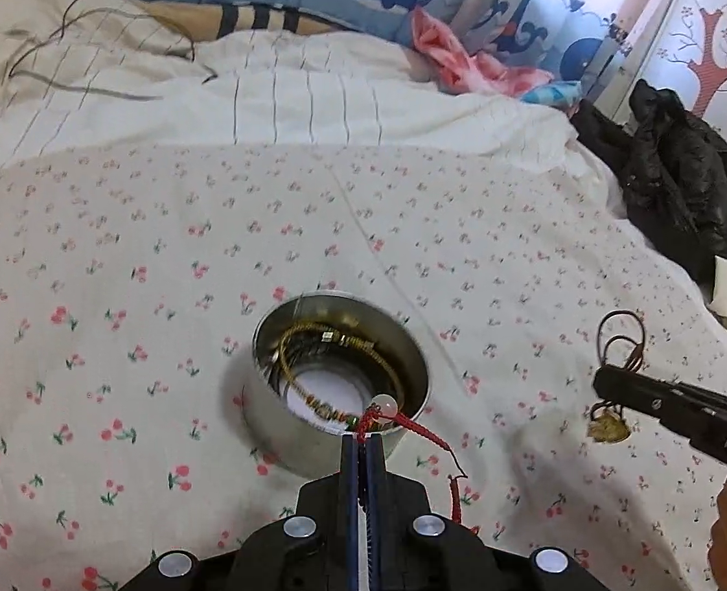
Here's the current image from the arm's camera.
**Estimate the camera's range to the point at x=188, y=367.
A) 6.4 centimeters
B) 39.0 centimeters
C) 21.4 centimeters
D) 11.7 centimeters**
C

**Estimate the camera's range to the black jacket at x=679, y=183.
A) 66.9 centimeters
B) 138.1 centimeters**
A

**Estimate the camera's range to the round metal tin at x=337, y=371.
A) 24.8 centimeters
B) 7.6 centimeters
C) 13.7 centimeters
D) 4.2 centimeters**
A

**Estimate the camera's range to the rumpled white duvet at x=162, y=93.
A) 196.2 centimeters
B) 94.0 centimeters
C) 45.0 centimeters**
C

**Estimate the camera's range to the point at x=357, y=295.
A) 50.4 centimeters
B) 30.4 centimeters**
B

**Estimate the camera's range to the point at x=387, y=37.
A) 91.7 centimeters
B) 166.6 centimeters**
A

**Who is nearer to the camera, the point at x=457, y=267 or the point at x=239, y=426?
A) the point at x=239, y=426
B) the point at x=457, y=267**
A

